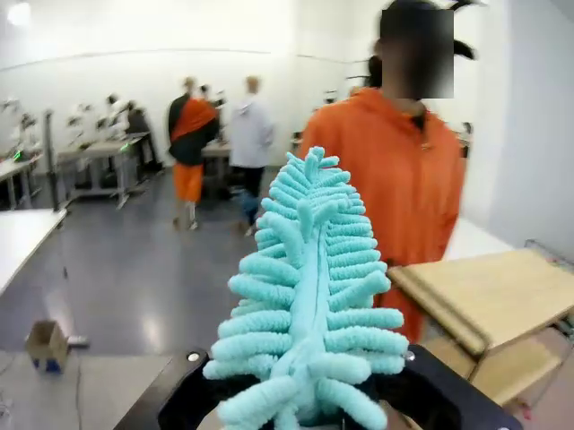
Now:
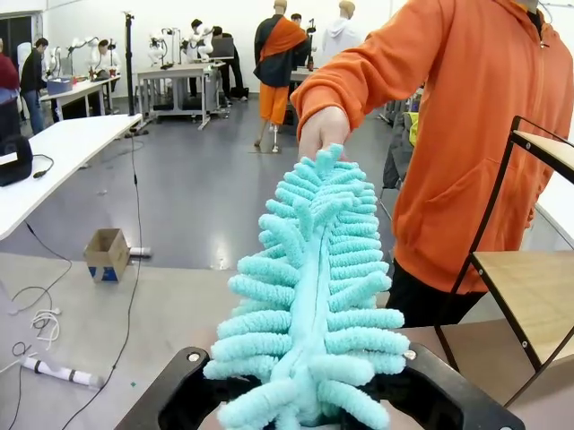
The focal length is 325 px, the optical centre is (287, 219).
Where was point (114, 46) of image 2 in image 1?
[33, 122]
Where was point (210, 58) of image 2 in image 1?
[126, 135]
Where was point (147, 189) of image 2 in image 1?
[75, 274]
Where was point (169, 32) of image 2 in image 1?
[85, 108]
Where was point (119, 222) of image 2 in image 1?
[53, 313]
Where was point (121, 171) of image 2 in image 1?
[48, 256]
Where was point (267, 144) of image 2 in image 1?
[185, 220]
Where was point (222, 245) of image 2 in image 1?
[156, 327]
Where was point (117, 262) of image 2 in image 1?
[57, 352]
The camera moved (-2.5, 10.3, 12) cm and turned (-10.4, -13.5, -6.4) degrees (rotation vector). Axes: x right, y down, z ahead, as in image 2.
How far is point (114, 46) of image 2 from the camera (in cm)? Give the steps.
Same point in image 1: (33, 122)
Lens distortion: too large to triangulate
Depth by eye ≈ 417.7 cm
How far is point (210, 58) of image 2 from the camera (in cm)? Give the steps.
Same point in image 1: (126, 135)
Lens distortion: too large to triangulate
Depth by eye ≈ 418.0 cm
